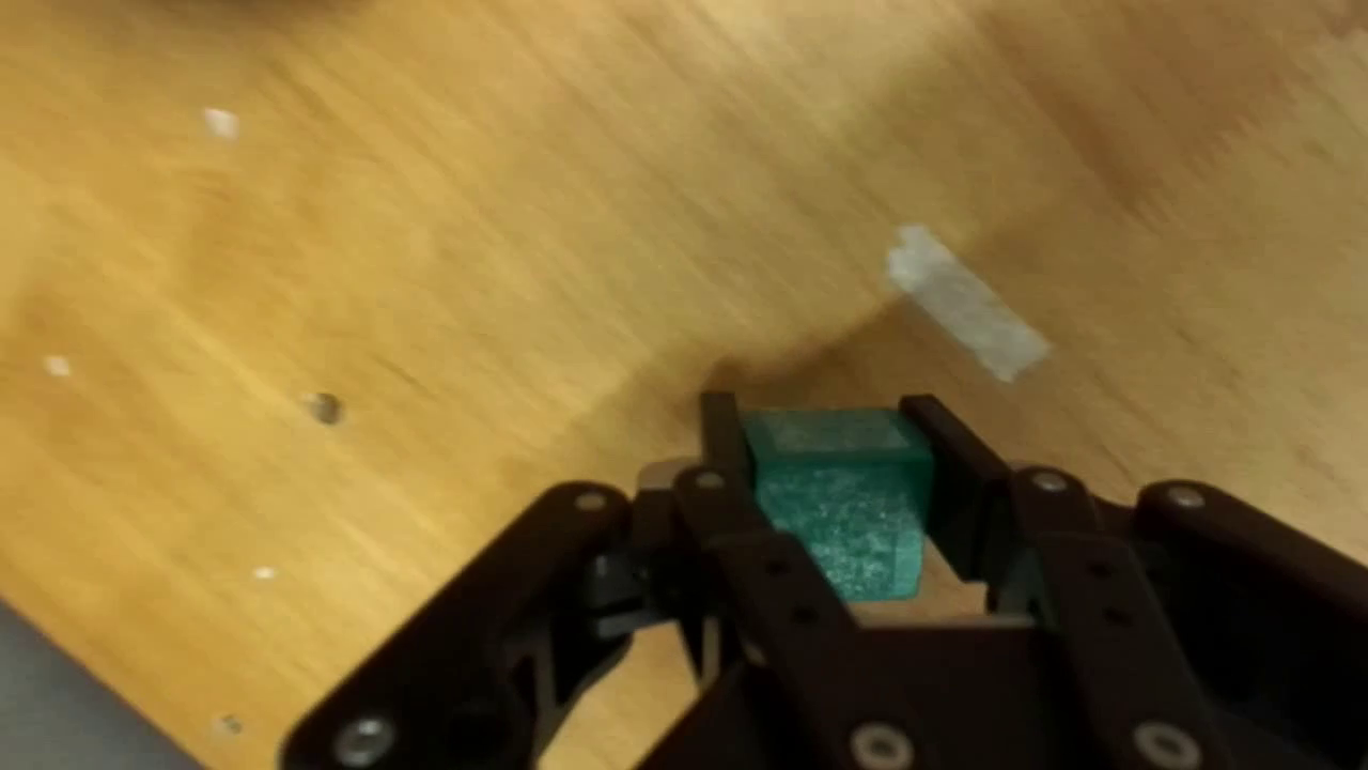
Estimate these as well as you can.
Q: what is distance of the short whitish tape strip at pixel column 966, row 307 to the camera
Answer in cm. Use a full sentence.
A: Seen from the camera, the short whitish tape strip at pixel column 966, row 307 lies at a depth of 17.6 centimetres.
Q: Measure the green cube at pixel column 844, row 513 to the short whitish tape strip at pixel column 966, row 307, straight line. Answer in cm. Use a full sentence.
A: The distance of the green cube at pixel column 844, row 513 from the short whitish tape strip at pixel column 966, row 307 is about 6.1 centimetres.
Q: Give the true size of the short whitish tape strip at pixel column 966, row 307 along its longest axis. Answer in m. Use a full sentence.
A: The span of the short whitish tape strip at pixel column 966, row 307 along its longest direction is 0.041 metres.
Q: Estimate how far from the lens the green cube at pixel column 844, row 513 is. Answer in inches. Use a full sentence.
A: From where the picture was taken, the green cube at pixel column 844, row 513 is about 5.7 inches away.
